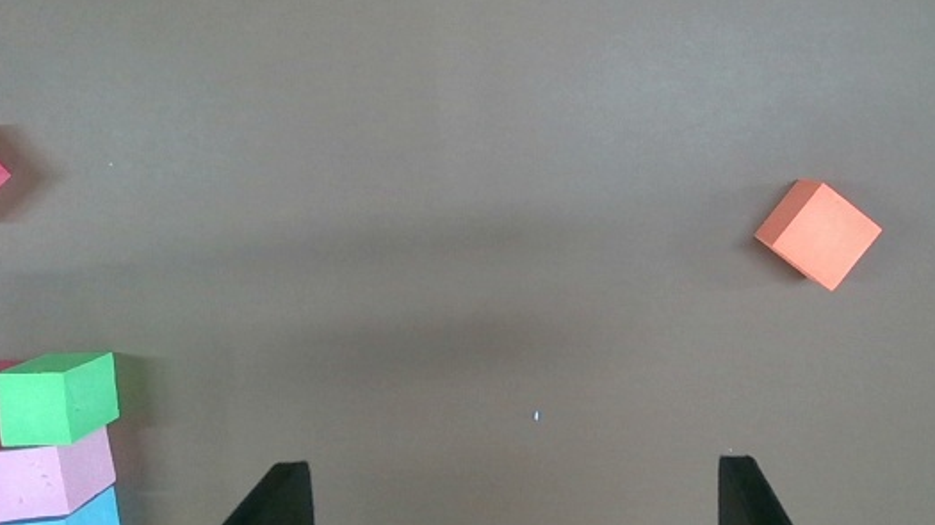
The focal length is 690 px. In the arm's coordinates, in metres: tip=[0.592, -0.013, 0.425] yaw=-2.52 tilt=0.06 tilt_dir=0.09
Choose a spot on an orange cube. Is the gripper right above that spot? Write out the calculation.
Orange cube: pixel (813, 230)
Spot straight below the gripper: (572, 247)
Error right in the image ≈ 0.187 m
Error up in the image ≈ 0.019 m
Image right, in the arm's axes = (cos(yaw), sin(yaw)) = (cos(-2.52), sin(-2.52)) = (-0.813, -0.582)
Image up, in the arm's axes = (-sin(yaw), cos(yaw)) = (0.582, -0.813)
Move = error right × image right + error up × image up = 0.187 × (-0.813, -0.582) + 0.019 × (0.582, -0.813) = (-0.141, -0.124) m
Goal = tip + move = (0.592, -0.013) + (-0.141, -0.124) = (0.451, -0.137) m
Length of the move = √((-0.141)² + (-0.124)²) = 0.188 m
Lined up (within 0.02 m)? 0.188 ≥ 0.02, so no
